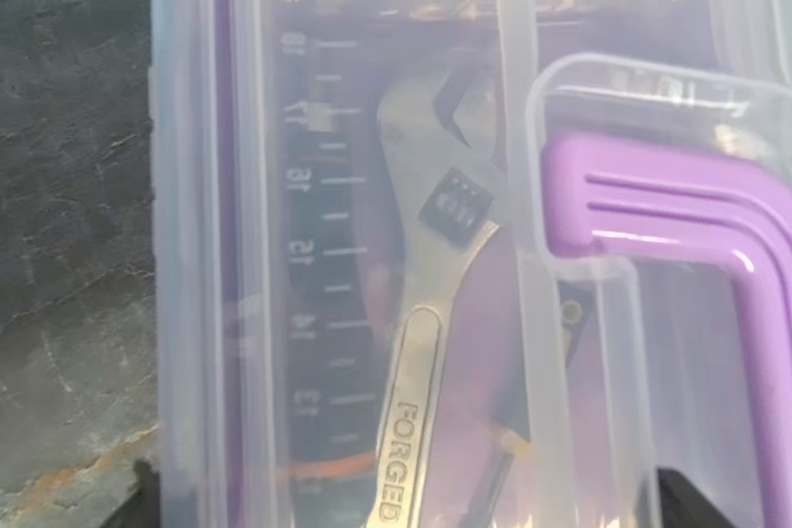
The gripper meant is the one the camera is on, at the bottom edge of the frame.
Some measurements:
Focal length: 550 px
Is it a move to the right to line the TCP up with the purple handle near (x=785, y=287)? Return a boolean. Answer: true
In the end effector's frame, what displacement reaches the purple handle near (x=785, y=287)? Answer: right by 6.6 cm, up by 3.2 cm and forward by 1.5 cm
